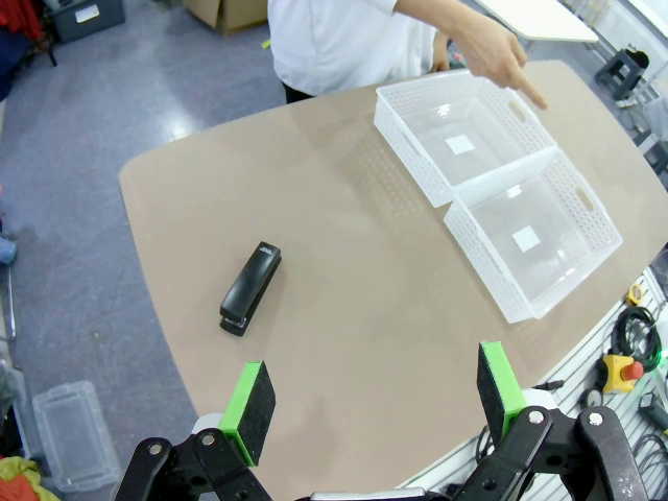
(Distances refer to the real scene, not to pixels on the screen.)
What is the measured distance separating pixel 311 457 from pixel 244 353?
0.505ft

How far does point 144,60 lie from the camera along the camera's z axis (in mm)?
1871

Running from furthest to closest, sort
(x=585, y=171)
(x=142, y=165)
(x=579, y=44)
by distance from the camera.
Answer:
1. (x=579, y=44)
2. (x=585, y=171)
3. (x=142, y=165)

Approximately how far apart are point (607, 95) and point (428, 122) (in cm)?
312.9

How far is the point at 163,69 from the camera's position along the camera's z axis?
1.848m

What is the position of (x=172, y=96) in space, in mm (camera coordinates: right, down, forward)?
(-873, -855, 1771)

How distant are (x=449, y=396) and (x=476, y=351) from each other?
7.8 centimetres

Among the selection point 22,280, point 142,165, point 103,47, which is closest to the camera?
point 142,165

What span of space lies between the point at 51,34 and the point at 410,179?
2.858m

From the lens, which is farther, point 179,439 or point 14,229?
point 14,229

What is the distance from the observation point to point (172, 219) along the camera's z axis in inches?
20.01

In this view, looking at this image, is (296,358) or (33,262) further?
(33,262)

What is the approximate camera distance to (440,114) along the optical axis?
67.4cm

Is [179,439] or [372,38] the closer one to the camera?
[372,38]

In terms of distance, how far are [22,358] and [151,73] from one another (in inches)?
64.81

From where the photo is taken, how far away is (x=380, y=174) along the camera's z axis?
0.594 meters

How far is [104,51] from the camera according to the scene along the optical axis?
6.163 feet

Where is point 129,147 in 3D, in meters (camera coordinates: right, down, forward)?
(-1.006, -0.532, 1.608)

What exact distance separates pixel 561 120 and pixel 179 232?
2.800 ft

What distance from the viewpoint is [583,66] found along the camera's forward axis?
2.653 meters

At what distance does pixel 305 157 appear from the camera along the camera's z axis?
585 mm

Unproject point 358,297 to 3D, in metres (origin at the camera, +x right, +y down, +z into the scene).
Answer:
(0.030, 0.055, 0.506)

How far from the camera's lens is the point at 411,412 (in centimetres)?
45.4
